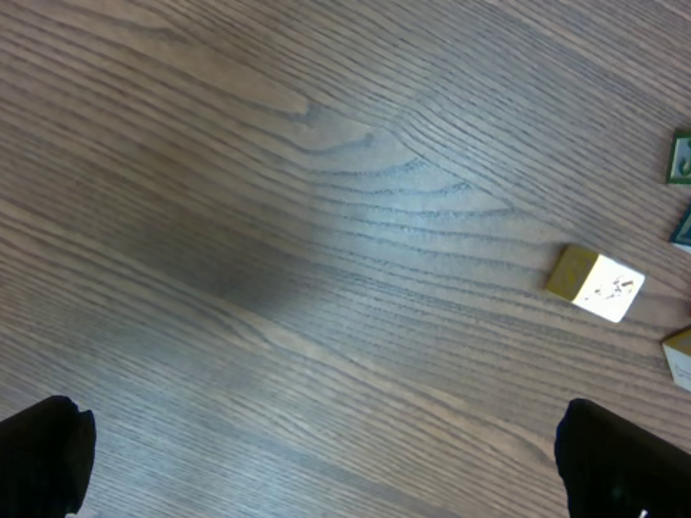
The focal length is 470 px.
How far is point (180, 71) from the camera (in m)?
0.25
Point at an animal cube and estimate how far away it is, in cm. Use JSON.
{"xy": [592, 281], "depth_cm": 25.1}
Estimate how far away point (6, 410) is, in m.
0.28
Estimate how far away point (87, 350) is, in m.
0.27
